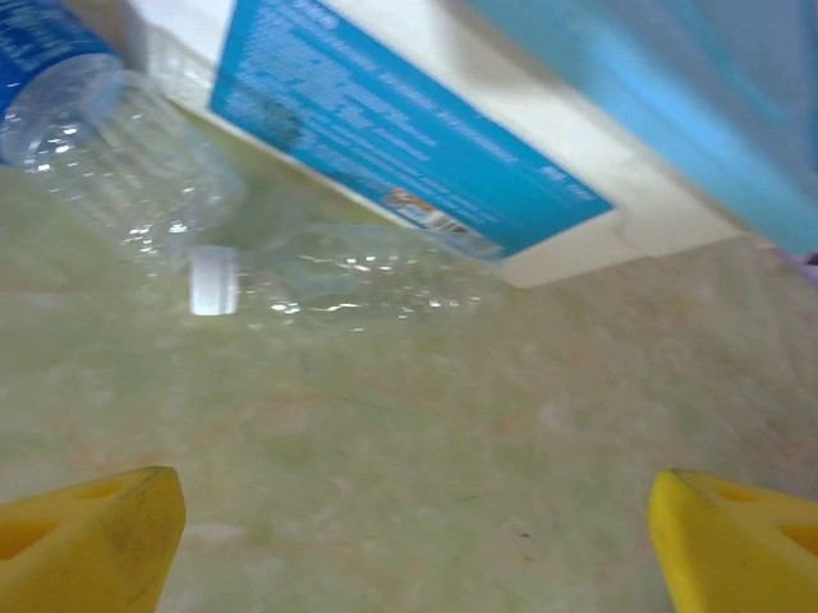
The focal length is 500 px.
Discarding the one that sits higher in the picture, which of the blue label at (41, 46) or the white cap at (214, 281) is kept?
the white cap
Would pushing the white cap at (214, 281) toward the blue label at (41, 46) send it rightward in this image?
no
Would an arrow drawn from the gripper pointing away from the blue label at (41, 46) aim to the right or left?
right
